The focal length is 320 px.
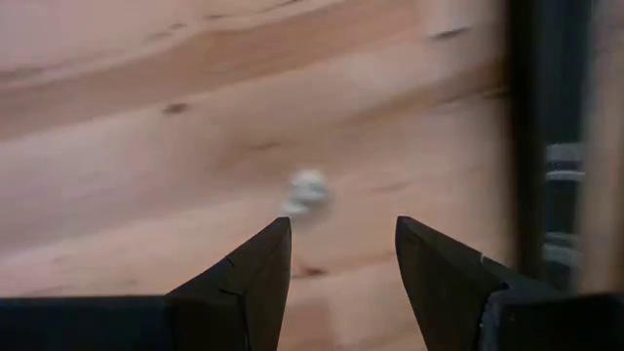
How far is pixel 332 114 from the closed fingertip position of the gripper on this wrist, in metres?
0.044

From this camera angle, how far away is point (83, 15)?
106 millimetres

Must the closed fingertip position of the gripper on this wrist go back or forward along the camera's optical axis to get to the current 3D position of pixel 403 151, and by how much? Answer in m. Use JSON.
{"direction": "forward", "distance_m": 0.020}

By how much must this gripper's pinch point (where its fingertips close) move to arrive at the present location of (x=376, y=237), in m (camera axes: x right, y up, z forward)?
(0.016, -0.009, 0.033)

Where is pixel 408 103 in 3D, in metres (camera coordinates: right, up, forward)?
(0.035, 0.028, 0.123)

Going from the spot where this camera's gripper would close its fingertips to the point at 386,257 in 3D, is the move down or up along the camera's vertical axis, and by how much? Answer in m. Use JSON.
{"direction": "down", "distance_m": 0.020}

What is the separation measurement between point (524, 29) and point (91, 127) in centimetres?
16.3

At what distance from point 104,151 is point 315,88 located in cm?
8.6

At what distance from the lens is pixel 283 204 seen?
13.4 cm

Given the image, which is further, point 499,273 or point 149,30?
point 149,30

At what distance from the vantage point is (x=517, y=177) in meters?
0.132

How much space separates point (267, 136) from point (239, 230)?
0.043 meters

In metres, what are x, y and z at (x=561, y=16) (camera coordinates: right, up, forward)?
(0.080, 0.052, 0.103)

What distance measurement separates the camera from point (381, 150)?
12.9 centimetres

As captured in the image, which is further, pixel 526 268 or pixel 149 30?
pixel 526 268

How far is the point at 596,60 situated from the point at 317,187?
0.111m

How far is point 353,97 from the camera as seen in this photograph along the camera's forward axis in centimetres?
12.1

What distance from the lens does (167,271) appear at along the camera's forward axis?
141mm

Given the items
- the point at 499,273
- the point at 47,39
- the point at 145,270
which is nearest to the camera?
the point at 499,273

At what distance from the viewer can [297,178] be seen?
0.428 feet

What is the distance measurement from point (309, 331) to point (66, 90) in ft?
0.481

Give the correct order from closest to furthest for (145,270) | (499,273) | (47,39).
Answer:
(499,273) < (47,39) < (145,270)

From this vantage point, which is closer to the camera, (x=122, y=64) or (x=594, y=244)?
(x=122, y=64)

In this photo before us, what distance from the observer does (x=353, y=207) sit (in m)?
0.136

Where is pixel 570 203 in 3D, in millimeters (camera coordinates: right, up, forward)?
(102, -11, 125)

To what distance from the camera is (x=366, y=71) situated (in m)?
0.118

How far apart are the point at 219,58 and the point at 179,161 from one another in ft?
0.141
